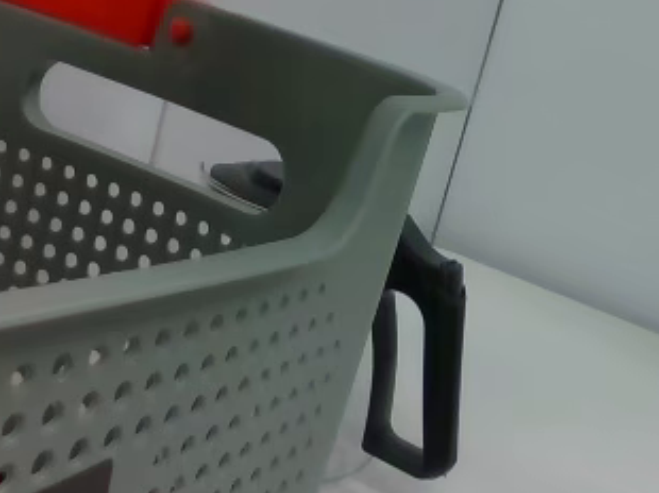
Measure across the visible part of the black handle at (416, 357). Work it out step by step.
Real size ≈ 9.7 cm
Edge pixels: (408, 474), (426, 241)
Apparent size = √((426 − 408)² + (474 − 241)²) = 234 px
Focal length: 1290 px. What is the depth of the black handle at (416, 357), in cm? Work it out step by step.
Depth = focal length × real size ÷ apparent size = 1290 × 9.7 ÷ 234 = 53.5 cm
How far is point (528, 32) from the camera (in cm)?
96.1
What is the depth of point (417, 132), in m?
0.350
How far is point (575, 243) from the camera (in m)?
0.953
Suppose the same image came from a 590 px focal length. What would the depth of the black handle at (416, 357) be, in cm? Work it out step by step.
Depth = focal length × real size ÷ apparent size = 590 × 9.7 ÷ 234 = 24.5 cm
